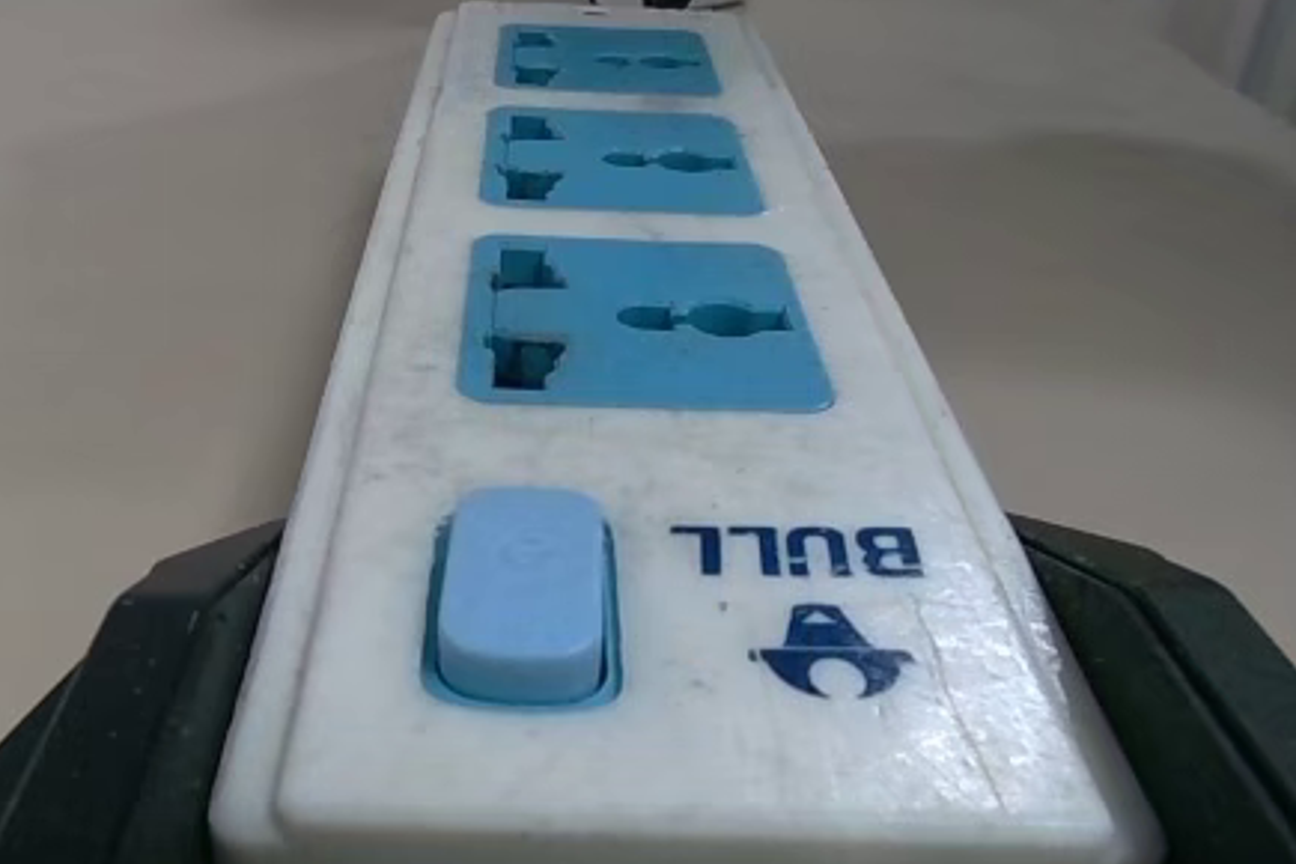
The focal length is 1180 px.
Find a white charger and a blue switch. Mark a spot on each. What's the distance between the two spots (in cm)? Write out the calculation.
White charger: at (677, 773), depth ≈ 7.1 cm
Blue switch: at (525, 600), depth ≈ 7.7 cm
Difference in the image plane ≈ 1.3 cm
Depth difference = 7.7 − 7.1 = 0.6 cm
Straight-line distance = √(difference in the image plane² + depth difference²) = √(1.3² + 0.6²) = 1.4 cm
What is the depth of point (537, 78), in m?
0.181
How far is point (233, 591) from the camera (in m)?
0.083
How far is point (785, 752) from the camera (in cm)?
7.2
